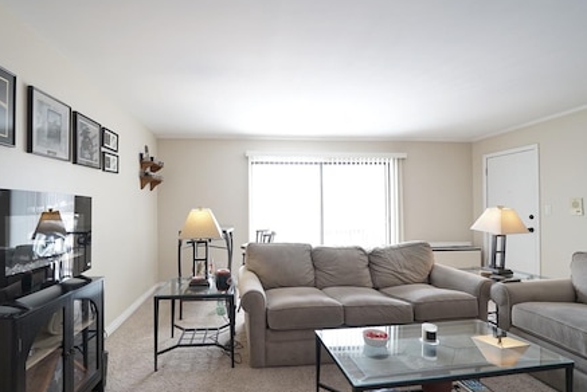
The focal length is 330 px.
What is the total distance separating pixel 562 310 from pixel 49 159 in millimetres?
3711

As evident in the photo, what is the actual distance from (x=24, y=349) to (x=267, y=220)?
4.04 m

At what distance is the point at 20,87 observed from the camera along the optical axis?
1.92 metres

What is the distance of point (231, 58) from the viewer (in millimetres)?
2498

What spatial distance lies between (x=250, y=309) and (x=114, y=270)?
164cm

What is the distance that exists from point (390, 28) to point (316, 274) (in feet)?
7.06

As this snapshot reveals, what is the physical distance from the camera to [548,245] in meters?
4.44

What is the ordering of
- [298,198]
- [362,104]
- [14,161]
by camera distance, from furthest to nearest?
1. [298,198]
2. [362,104]
3. [14,161]

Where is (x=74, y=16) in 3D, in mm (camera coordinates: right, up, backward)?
(-1322, 1072, -1912)

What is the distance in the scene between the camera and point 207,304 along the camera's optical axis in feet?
13.6

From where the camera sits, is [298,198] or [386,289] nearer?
[386,289]

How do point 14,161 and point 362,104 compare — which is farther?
point 362,104

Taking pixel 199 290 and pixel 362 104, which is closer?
pixel 199 290

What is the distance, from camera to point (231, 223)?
5121 millimetres

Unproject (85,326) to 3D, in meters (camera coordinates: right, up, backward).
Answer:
(-1.26, -0.79, -1.88)

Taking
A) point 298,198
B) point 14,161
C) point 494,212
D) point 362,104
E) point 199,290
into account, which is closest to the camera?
point 14,161

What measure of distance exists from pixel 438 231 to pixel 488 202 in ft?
2.83

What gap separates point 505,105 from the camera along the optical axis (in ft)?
12.8

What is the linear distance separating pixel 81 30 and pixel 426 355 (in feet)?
9.45

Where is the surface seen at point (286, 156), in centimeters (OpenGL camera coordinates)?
(-14, 62, -530)

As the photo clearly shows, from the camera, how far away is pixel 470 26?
220cm

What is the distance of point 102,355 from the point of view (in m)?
2.06

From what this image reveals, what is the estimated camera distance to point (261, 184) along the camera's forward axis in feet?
17.3
